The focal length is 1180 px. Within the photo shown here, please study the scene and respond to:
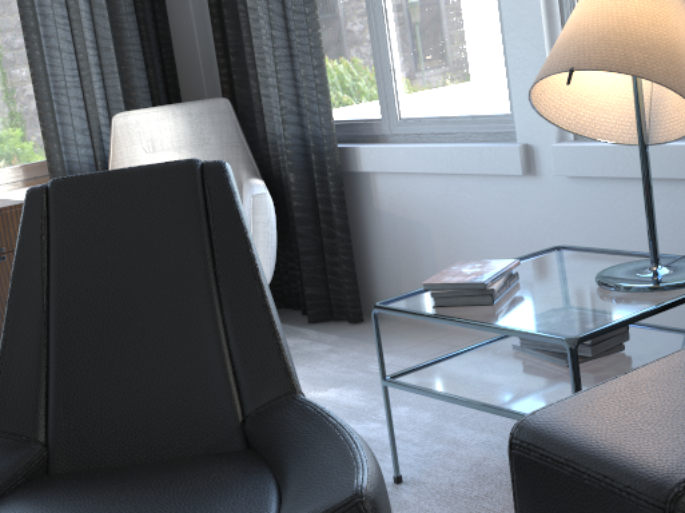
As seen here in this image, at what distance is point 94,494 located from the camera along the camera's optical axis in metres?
1.82

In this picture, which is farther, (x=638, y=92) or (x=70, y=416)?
(x=638, y=92)

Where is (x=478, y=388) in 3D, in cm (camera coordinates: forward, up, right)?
(245, -27, 28)

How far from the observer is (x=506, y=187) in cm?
346

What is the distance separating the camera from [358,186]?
13.3ft

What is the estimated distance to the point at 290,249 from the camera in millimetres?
4336

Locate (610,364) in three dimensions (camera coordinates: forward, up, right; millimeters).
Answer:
(2483, -223, 557)

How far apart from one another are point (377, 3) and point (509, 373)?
1.67 m

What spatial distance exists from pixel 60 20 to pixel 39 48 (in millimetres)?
141

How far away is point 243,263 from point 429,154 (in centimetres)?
171

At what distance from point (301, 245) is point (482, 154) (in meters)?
0.89

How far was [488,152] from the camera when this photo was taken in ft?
11.3

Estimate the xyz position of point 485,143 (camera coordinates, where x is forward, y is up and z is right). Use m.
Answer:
(3.49, 0.33, 0.42)

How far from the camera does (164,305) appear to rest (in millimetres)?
2026

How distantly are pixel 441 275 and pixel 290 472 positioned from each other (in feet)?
3.02

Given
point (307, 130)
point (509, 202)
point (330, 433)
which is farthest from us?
point (307, 130)

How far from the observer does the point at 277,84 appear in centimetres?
406

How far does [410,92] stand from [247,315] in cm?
194

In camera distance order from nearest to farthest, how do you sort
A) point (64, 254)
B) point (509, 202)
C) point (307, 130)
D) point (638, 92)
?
point (64, 254)
point (638, 92)
point (509, 202)
point (307, 130)

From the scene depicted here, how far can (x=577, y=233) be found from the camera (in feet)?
10.7

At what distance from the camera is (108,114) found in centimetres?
430

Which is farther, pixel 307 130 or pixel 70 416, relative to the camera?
pixel 307 130

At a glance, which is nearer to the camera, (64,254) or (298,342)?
(64,254)
